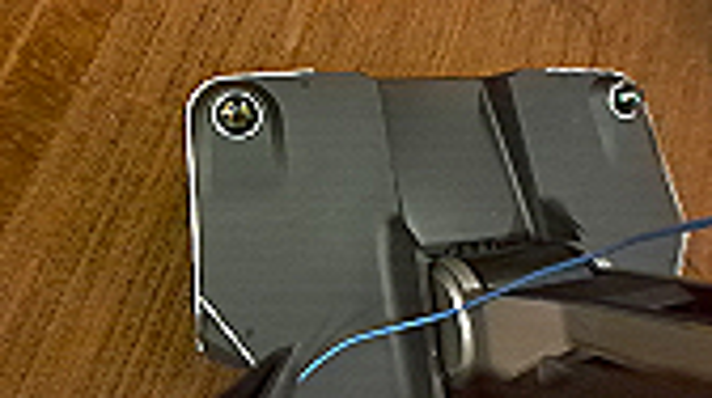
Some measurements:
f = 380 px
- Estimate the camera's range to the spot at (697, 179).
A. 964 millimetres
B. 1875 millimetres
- A.
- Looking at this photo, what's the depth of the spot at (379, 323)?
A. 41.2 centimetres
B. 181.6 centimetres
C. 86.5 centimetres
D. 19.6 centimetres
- A.
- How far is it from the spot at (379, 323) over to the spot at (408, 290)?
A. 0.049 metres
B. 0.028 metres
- A.
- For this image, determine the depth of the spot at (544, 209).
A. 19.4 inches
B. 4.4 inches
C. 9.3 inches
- A.
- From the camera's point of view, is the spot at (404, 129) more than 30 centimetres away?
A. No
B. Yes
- B.
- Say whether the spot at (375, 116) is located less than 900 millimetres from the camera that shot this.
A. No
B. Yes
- B.
